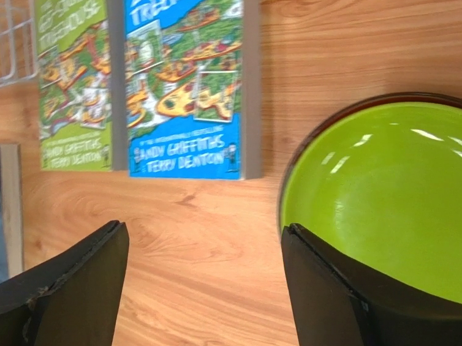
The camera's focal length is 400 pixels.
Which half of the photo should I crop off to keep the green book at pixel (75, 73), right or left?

Right

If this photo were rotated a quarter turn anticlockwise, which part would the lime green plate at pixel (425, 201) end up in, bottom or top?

Top

